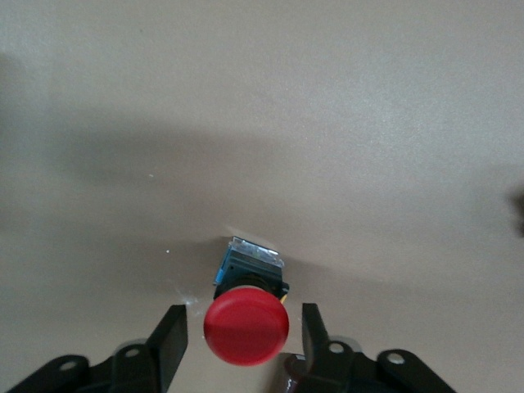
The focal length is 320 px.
Planning a pinch grasp: is the red cap narrower than the 9cm finger gap? Yes.
What is the depth value of the red cap? From the lens, the red cap is about 13.6cm away.
